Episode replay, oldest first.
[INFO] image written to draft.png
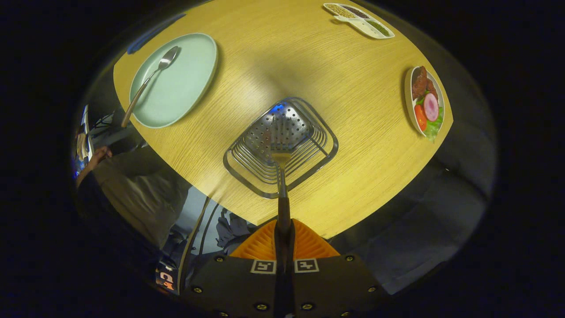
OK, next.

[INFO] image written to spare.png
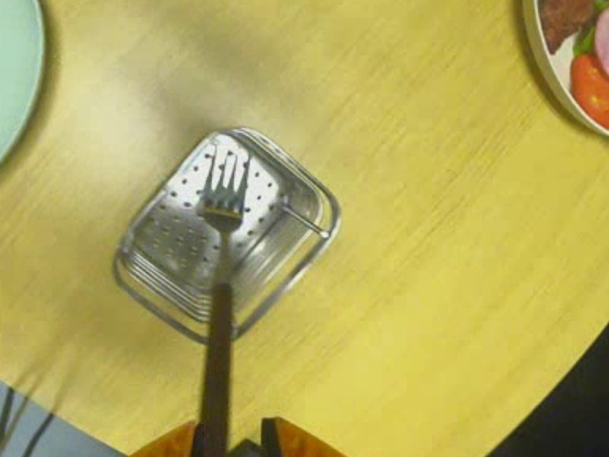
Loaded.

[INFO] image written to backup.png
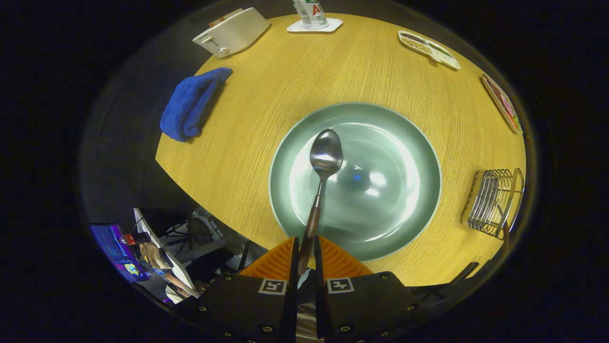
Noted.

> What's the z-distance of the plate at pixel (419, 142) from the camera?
14.7 centimetres or so.
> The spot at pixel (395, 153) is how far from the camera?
The depth is 16.8 centimetres.
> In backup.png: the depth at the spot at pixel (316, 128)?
Approximately 18.5 centimetres.
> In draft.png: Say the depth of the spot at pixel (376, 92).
Depth: 19.0 centimetres.
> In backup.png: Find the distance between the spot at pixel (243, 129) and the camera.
I'd estimate 23.0 centimetres.
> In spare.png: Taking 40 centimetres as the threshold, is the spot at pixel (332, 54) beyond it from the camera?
No.
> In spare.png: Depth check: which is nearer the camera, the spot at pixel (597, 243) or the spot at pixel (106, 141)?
I'd say the spot at pixel (106, 141).
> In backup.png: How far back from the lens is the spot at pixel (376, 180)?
I'd say 17.8 centimetres.
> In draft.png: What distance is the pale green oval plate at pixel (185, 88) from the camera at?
Looks like 15.4 centimetres.
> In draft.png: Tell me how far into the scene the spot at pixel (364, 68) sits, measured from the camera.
The camera is 16.5 centimetres from the spot at pixel (364, 68).
